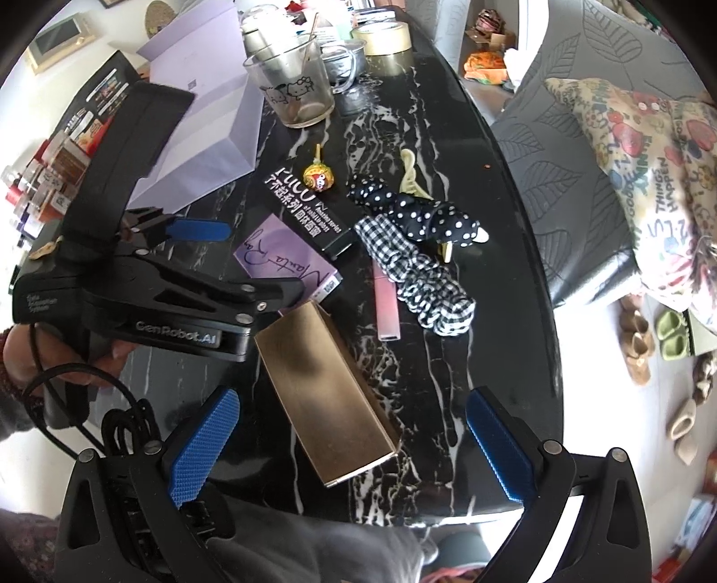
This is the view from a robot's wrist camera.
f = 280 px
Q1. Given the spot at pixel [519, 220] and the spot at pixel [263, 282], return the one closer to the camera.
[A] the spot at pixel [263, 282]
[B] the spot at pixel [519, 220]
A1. [A] the spot at pixel [263, 282]

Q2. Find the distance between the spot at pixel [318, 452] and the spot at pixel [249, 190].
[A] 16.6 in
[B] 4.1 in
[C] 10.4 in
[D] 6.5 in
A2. [C] 10.4 in

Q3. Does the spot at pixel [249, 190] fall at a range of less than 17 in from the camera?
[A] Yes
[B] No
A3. [A] Yes

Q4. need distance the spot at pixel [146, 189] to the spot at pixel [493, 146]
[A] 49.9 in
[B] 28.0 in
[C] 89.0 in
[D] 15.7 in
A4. [D] 15.7 in

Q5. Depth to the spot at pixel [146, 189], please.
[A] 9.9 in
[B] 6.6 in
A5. [A] 9.9 in

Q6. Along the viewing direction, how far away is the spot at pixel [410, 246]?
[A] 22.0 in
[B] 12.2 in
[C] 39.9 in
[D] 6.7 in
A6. [D] 6.7 in

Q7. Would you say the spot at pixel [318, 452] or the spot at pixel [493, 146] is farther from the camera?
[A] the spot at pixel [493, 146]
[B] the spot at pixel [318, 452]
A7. [A] the spot at pixel [493, 146]

